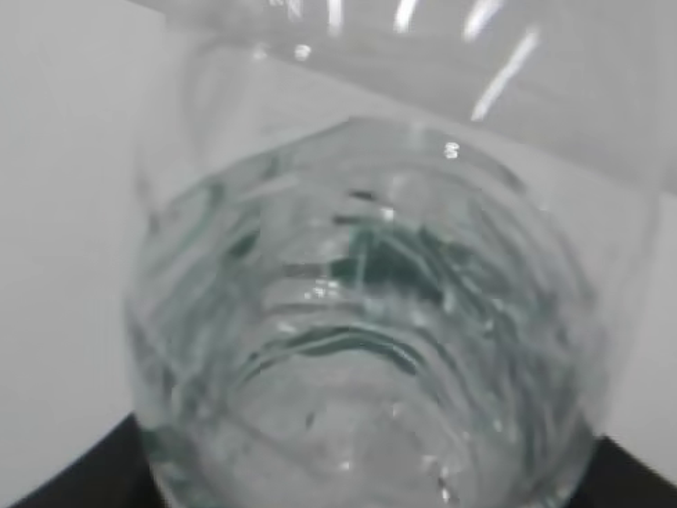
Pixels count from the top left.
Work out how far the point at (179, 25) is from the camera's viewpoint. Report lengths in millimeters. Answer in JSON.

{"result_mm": 334}

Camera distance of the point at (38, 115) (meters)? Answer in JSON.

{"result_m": 0.287}

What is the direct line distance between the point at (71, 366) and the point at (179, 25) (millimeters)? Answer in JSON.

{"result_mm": 188}

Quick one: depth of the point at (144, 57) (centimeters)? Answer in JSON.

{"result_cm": 31.9}

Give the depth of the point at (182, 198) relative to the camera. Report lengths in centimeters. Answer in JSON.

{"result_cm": 25.5}

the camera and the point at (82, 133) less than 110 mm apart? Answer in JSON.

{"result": false}

